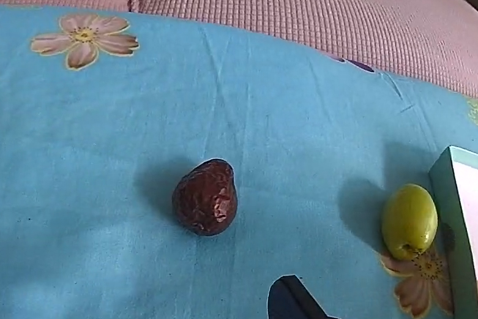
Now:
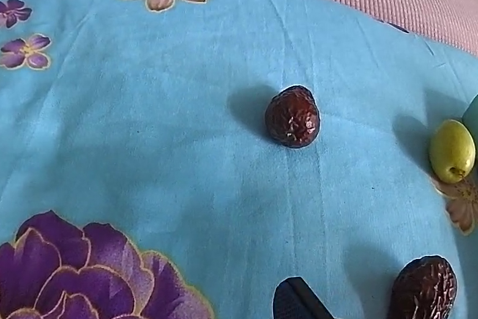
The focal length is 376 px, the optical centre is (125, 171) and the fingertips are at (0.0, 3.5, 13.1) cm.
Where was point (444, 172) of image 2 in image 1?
[396, 249]
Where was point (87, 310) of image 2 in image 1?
out of view
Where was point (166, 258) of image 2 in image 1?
out of view
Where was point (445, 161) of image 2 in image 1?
[398, 238]
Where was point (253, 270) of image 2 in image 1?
out of view
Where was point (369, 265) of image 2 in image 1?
out of view
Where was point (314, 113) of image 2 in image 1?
[227, 198]
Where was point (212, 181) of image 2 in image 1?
[102, 277]
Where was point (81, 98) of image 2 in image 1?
out of view
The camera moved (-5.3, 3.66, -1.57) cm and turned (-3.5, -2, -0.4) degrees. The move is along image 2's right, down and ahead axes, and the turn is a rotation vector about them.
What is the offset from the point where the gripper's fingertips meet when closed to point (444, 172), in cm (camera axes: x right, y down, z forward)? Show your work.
Same point in image 1: (396, 249)
Lens distortion: too large to triangulate
Estimated depth ≈ 19.1 cm
Right of the camera ≈ 22.0 cm
Down from the camera ≈ 0.1 cm
Offset = (right, down, depth) - fingertips = (22.0, 0.1, 19.1) - (0.0, 3.5, 13.1) = (22.0, -3.4, 6.0) cm
If I closed now, would that point be between the fingertips? no
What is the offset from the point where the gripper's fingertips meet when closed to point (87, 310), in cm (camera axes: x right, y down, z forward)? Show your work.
Same point in image 1: out of view, so can't triangulate
Estimated depth ≈ 15.7 cm
Right of the camera ≈ -1.7 cm
Down from the camera ≈ 6.1 cm
Offset = (right, down, depth) - fingertips = (-1.7, 6.1, 15.7) - (0.0, 3.5, 13.1) = (-1.7, 2.6, 2.6) cm
If I closed now, would that point be between the fingertips? no
